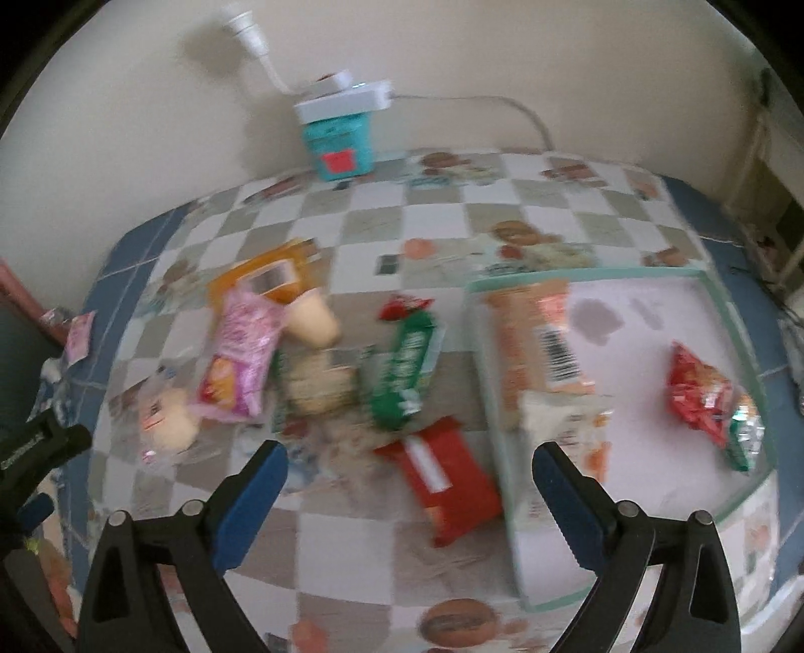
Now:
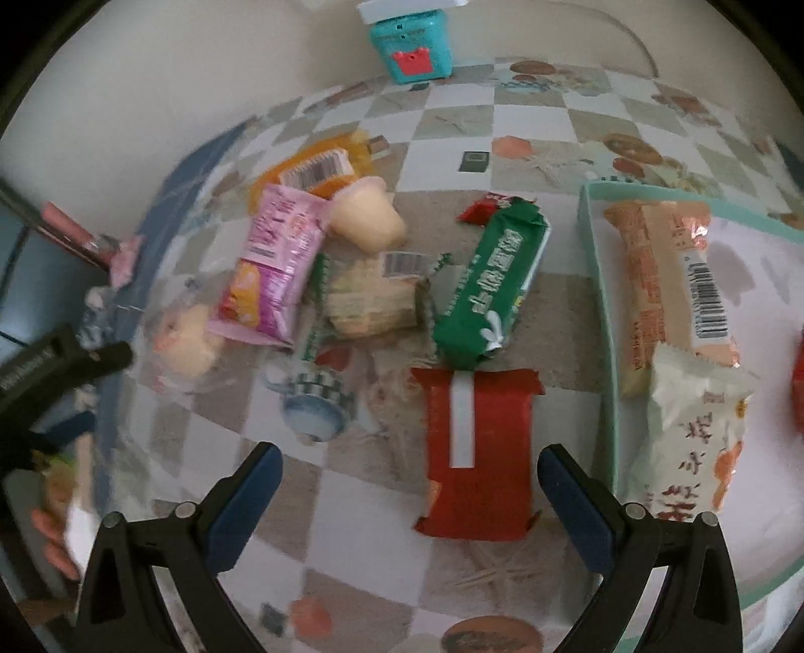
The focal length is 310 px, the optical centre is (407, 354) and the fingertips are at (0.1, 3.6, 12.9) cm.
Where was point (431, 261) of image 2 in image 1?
[360, 352]
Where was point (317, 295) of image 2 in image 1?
[277, 382]
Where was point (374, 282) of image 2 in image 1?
[321, 372]
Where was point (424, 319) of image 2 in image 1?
[360, 396]
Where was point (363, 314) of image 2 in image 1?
[316, 396]
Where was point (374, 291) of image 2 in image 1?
[322, 379]
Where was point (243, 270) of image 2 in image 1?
[219, 364]
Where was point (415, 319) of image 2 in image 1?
[353, 397]
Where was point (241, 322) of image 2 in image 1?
[219, 405]
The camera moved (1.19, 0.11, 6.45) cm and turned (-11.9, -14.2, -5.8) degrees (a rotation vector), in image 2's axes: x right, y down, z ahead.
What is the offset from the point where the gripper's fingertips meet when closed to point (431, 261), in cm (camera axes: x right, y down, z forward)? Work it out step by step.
Match in image 1: (360, 352)
Lens distortion: too large to triangulate
Depth by eye ≈ 17.1 cm
Right of the camera ≈ 1.4 cm
Down from the camera ≈ -5.3 cm
From the fingertips = (right, down, depth) − fingertips = (1.4, -5.3, 17.1) − (0.1, 3.6, 12.9) = (1.3, -8.9, 4.2) cm
Between the fingers? no
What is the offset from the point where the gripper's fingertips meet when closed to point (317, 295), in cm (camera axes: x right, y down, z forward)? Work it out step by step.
Match in image 1: (277, 382)
Lens distortion: too large to triangulate
Depth by eye ≈ 18.1 cm
Right of the camera ≈ -5.5 cm
Down from the camera ≈ -3.6 cm
From the fingertips = (right, down, depth) − fingertips = (-5.5, -3.6, 18.1) − (0.1, 3.6, 12.9) = (-5.6, -7.2, 5.2) cm
Between the fingers? no
